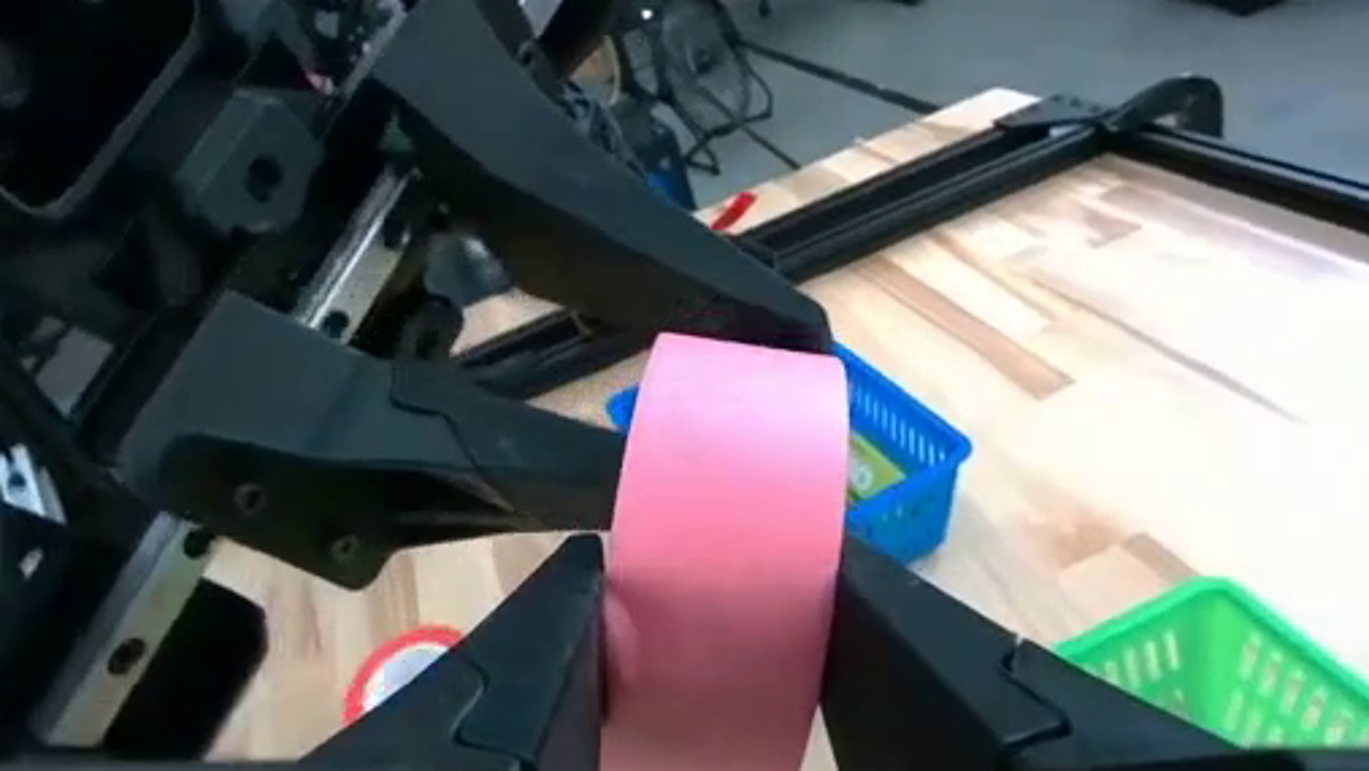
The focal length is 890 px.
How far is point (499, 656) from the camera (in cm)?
7.3
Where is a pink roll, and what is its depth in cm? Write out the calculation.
Pixel: (726, 553)
Edge pixels: (611, 555), (831, 586)
Apparent span = √((831 − 611)² + (586 − 555)²) = 222 px
Actual span ≈ 2.3 cm
Depth = focal length × actual span / apparent span = 890 × 2.3 / 222 = 9.2 cm
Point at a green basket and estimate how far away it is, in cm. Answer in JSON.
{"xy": [1199, 650], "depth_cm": 27.1}
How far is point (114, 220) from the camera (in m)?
0.127
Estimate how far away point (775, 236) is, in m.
0.641
